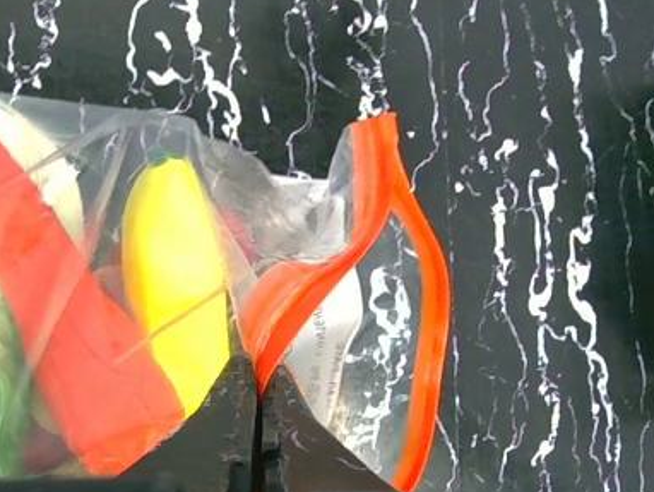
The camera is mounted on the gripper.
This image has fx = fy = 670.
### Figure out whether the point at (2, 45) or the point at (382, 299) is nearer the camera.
the point at (2, 45)

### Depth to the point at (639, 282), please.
approximately 531 mm

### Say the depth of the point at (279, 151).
approximately 391 mm

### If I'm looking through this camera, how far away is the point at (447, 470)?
approximately 421 mm

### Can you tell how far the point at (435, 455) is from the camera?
approximately 418 mm

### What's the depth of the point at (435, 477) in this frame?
approximately 416 mm

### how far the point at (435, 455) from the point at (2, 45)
approximately 338 mm

